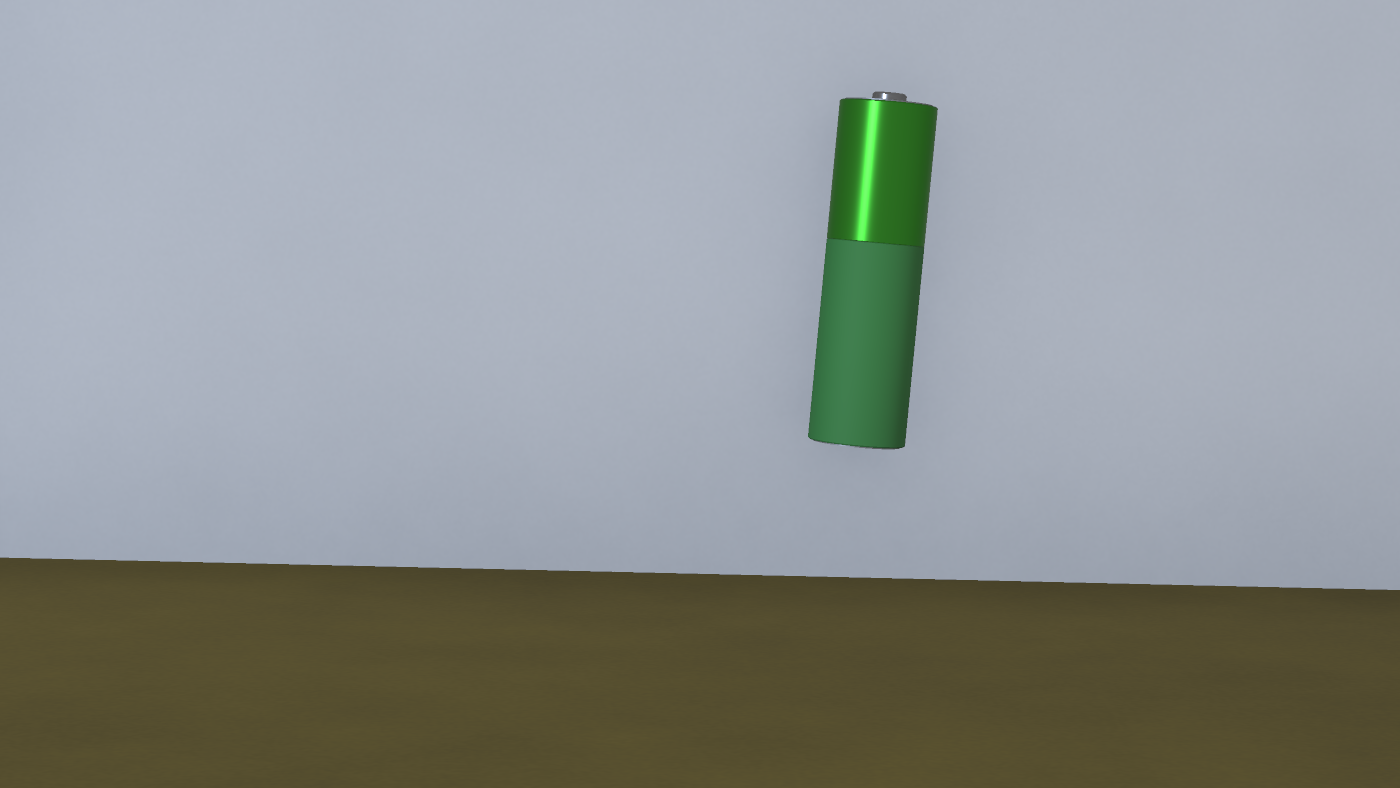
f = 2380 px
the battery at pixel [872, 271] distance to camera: 34.0 centimeters
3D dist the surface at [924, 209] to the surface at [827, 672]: 8.9 centimeters
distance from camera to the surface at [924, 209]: 34.3 centimeters
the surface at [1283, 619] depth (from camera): 32.7 centimeters
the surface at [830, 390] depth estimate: 34.3 centimeters
